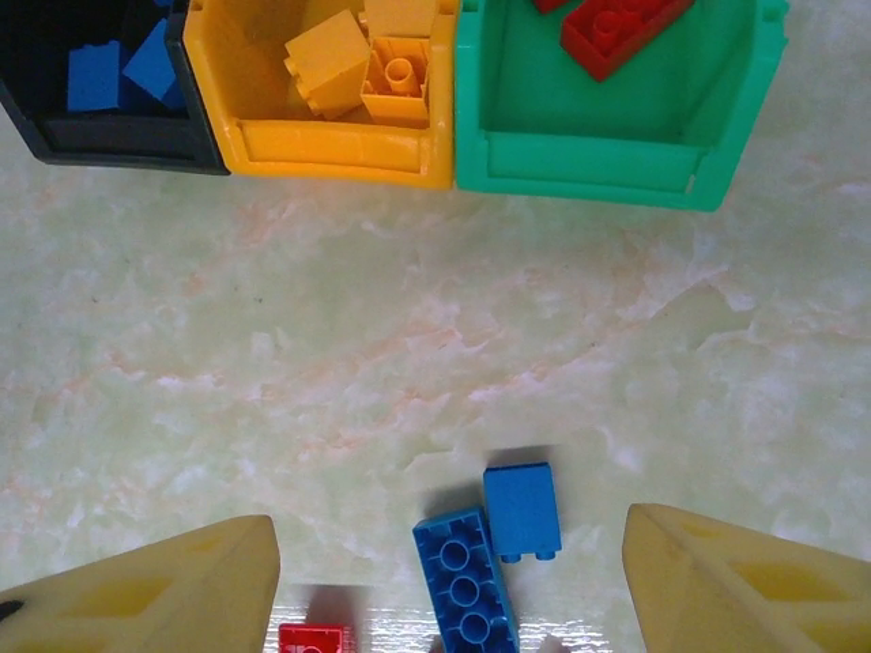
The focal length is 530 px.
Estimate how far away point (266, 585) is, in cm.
8.8
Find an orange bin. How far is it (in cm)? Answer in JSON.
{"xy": [267, 129], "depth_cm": 25.7}
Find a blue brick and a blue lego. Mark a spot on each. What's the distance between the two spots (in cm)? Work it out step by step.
Blue brick: at (150, 68), depth: about 28.7 cm
Blue lego: at (457, 561), depth: about 24.1 cm
Difference across the image: about 29.9 cm
Depth difference = 28.7 - 24.1 = 4.6 cm
Total distance = sqrt(difference across the image^2 + depth difference^2) = sqrt(29.9^2 + 4.6^2) = 30.3 cm
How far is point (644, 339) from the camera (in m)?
0.260
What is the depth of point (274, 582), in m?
0.093
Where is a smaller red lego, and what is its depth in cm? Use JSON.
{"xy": [606, 33], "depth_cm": 26.2}
